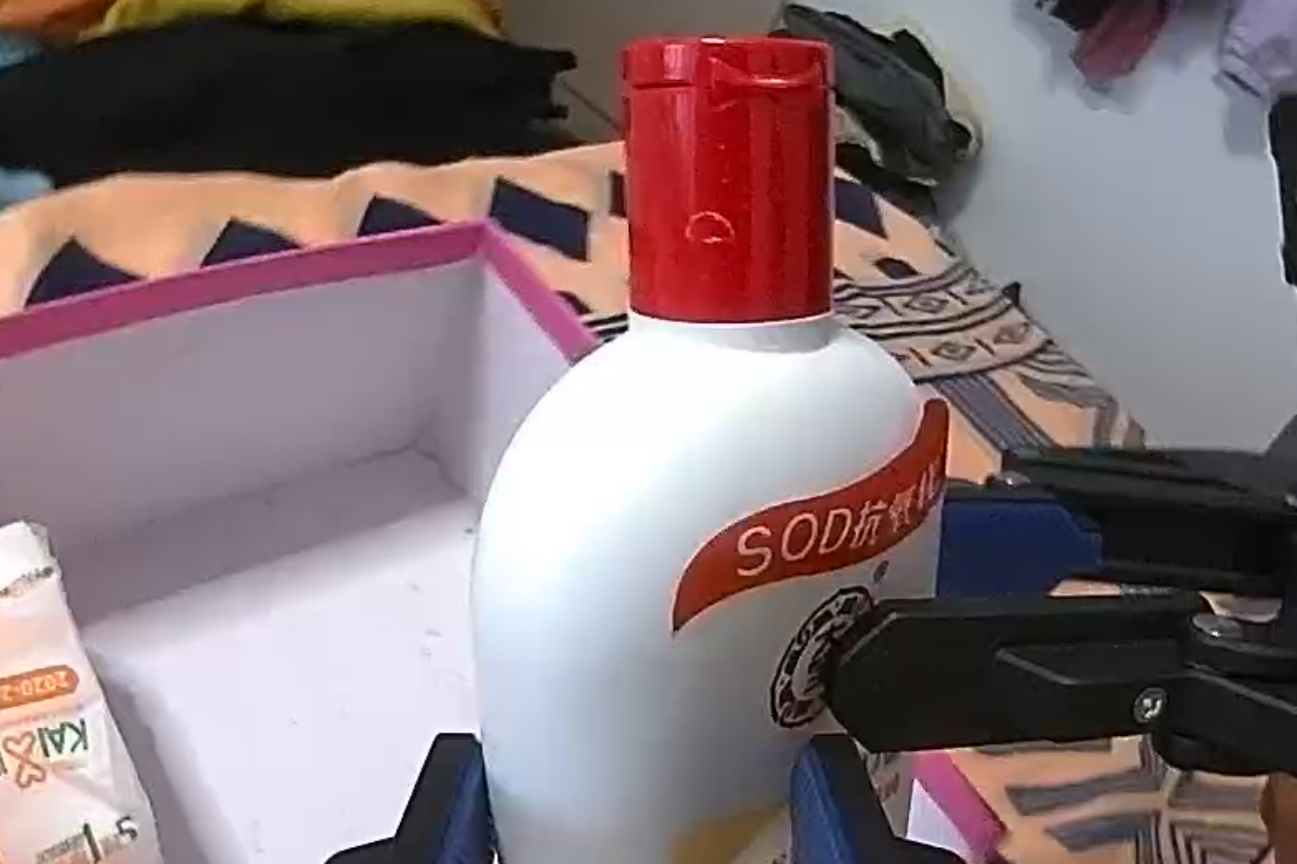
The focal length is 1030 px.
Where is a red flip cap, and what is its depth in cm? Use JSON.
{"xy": [727, 199], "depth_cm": 9.1}
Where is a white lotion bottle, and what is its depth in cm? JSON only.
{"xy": [709, 662], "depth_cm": 9.9}
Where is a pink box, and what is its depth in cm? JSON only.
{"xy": [12, 357], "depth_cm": 23.0}
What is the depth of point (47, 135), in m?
0.589
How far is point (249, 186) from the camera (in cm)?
47.0
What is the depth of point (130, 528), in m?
0.308
